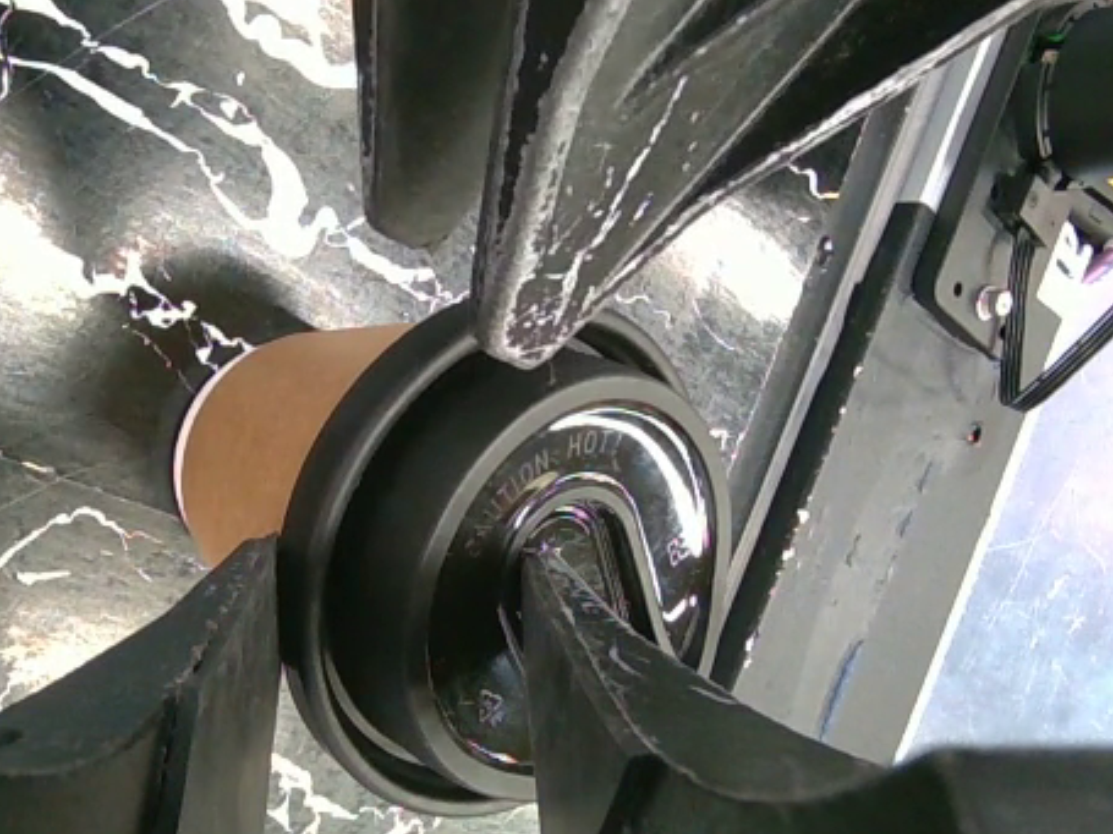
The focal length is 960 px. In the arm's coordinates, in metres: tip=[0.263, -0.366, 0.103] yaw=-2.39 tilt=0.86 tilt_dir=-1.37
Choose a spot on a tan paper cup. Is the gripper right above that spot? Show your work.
Tan paper cup: pixel (253, 426)
Spot straight below the gripper: (409, 572)
Gap right in the image ≈ -0.008 m
Gap up in the image ≈ 0.017 m
Image right, in the arm's axes = (cos(yaw), sin(yaw)) = (cos(-2.39), sin(-2.39)) = (-0.731, -0.683)
Image up, in the arm's axes = (-sin(yaw), cos(yaw)) = (0.683, -0.731)
Move = gap right × image right + gap up × image up = -0.008 × (-0.731, -0.683) + 0.017 × (0.683, -0.731) = (0.017, -0.007) m
New position = tip + move = (0.263, -0.366) + (0.017, -0.007) = (0.280, -0.373) m
Length of the move = √(0.017² + (-0.007)²) = 0.018 m
Lined up (within 0.02 m)? 0.018 < 0.02, so yes
